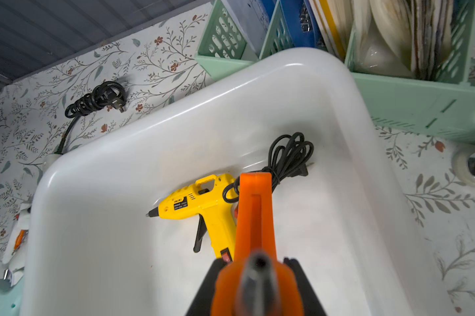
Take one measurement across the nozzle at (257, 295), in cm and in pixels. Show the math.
True size ≈ 1.2 cm
Edges: (235, 299), (279, 293)
Size in pixels = √((279 - 235)² + (299 - 293)²) = 44 px
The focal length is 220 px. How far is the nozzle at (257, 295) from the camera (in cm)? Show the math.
Depth = focal length · true size / size in pixels = 220 · 1.2 / 44 = 6.0 cm
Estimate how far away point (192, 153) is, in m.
0.24
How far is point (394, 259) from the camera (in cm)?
12.2
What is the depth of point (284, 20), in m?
0.25
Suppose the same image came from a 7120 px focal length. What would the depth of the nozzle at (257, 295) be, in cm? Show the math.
Depth = focal length · true size / size in pixels = 7120 · 1.2 / 44 = 194.2 cm
